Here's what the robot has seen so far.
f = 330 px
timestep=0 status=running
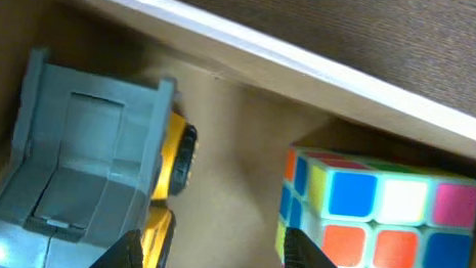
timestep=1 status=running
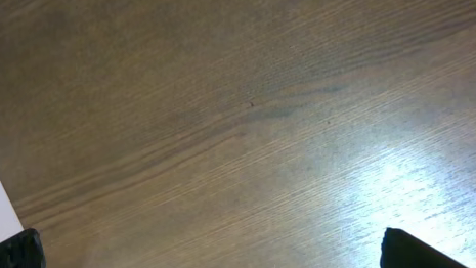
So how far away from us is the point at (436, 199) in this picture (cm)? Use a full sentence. By my estimate, the point at (436, 199) is 33.1cm from the camera.
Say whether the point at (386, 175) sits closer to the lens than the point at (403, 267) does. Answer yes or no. no
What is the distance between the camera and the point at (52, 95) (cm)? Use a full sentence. The depth of the point at (52, 95) is 27.7cm.
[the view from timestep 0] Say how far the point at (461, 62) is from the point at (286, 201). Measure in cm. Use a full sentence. The real-world distance between the point at (461, 62) and the point at (286, 201) is approximately 11.7cm.
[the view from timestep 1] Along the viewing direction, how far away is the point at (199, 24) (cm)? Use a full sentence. The point at (199, 24) sits 28.1cm from the camera.
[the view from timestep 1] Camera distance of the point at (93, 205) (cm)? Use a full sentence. The distance from the camera to the point at (93, 205) is 29.7cm.
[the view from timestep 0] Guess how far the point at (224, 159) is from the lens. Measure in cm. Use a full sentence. The camera depth at the point at (224, 159) is 17.4cm.
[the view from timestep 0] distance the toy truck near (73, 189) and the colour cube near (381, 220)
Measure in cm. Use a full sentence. The 3D distance between the toy truck near (73, 189) and the colour cube near (381, 220) comes to 11.3cm.
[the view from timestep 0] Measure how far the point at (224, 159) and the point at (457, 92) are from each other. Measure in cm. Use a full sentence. The distance of the point at (224, 159) from the point at (457, 92) is about 12.7cm.
